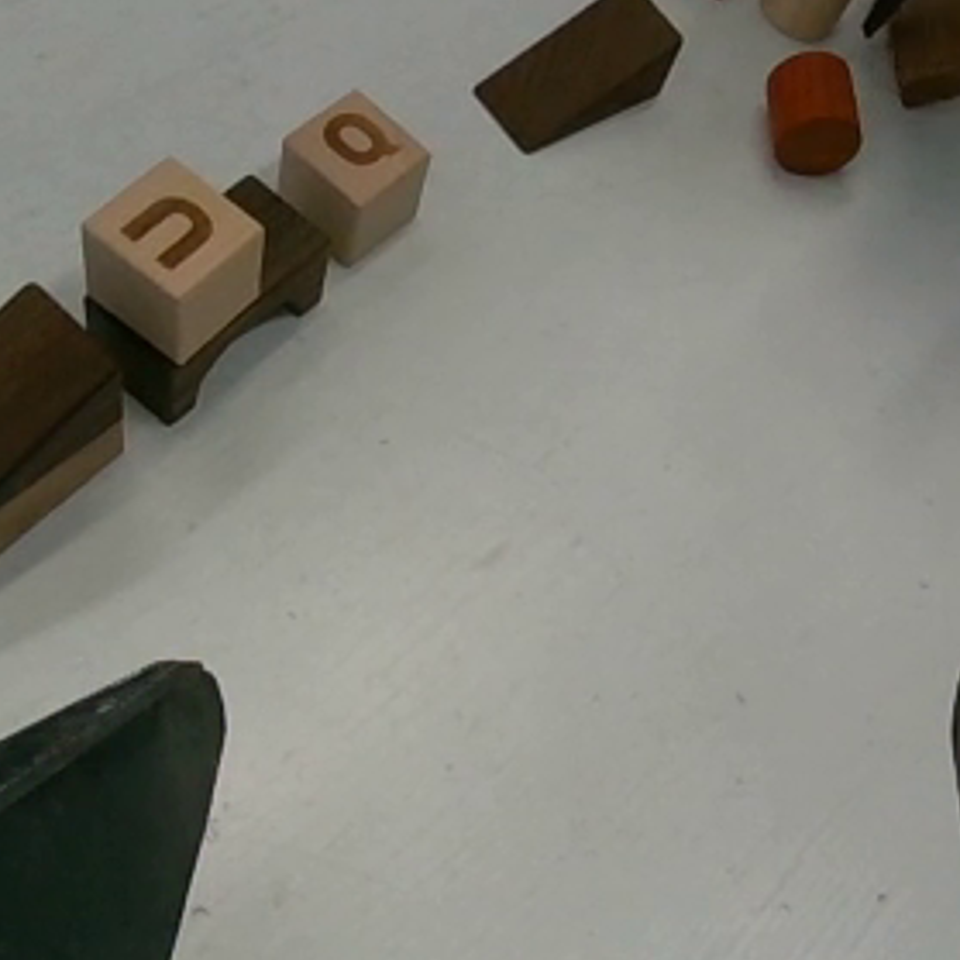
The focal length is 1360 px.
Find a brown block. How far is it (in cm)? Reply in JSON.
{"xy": [603, 67], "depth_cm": 43.4}
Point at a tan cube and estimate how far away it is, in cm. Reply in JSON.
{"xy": [177, 256], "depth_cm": 31.3}
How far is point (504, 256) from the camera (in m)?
0.413
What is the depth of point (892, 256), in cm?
46.2
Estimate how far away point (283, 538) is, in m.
0.356
